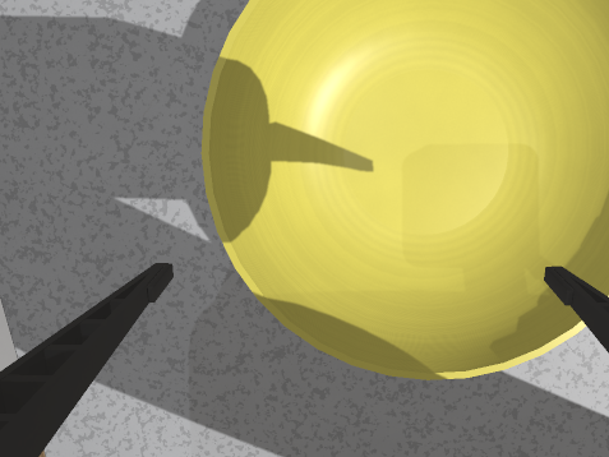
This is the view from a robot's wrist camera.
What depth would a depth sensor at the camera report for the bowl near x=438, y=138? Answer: 10 inches
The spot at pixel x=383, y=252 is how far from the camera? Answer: 10 inches
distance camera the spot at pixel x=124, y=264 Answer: 11 inches
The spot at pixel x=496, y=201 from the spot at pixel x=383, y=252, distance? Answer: 2 inches
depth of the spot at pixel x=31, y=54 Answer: 11 inches
